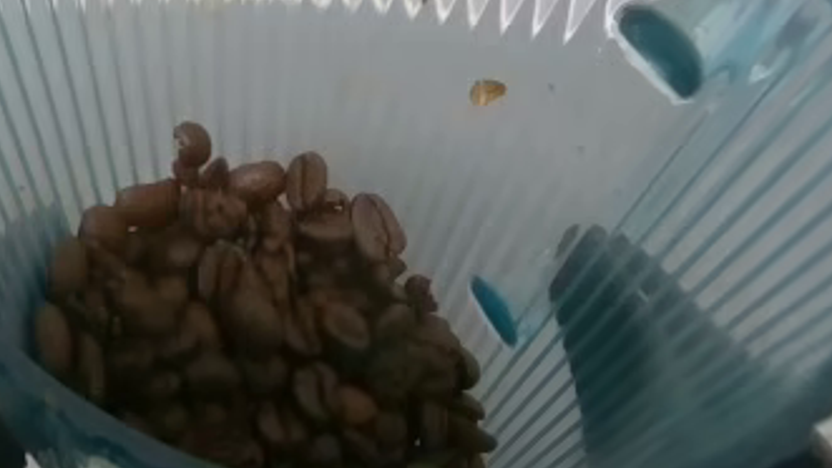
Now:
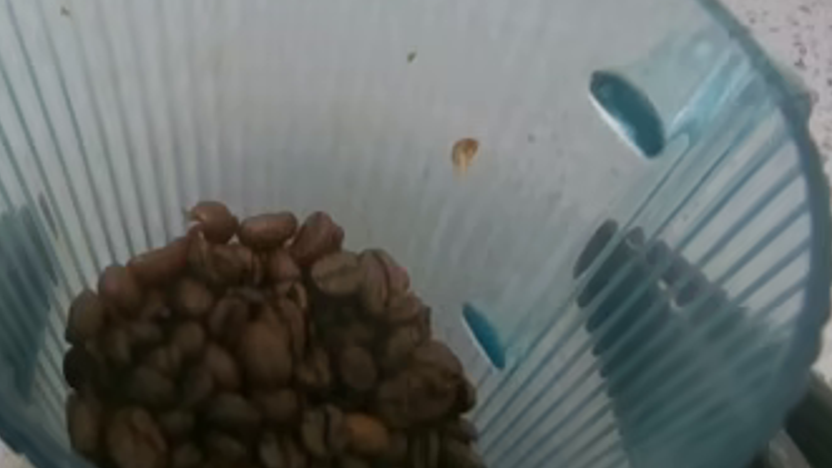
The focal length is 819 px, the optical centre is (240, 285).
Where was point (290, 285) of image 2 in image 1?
moved
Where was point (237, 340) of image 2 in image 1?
moved
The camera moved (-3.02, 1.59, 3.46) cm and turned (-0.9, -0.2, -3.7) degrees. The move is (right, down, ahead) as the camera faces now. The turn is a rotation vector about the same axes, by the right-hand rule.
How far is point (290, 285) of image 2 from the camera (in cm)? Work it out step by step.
In image 1: it moved, so can't triangulate
Estimated depth ~ 13.1 cm
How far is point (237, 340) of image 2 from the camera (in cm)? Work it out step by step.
In image 1: it moved, so can't triangulate
Estimated depth ~ 12.5 cm
